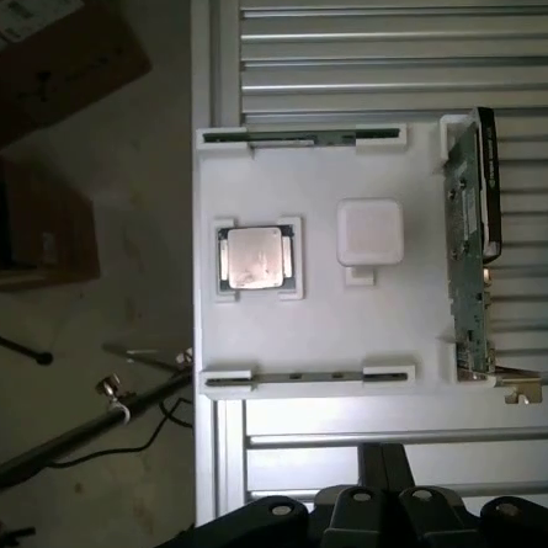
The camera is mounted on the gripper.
### To pan the camera from the bare processor toward the white square block at pixel (370, 234), which way should it turn, left or right?
right

### Seen from behind a backlit sign showing this photo, does the white square block at pixel (370, 234) appear to the right or left of the green card at pixel (472, 257)?
right

### To start with the leftmost of the two items in the image, which should the arm pick up, the bare processor or the green card at pixel (472, 257)?
the bare processor

### After a quarter turn clockwise of the image, which of the ram or the bare processor lies closer to the left edge?
the bare processor

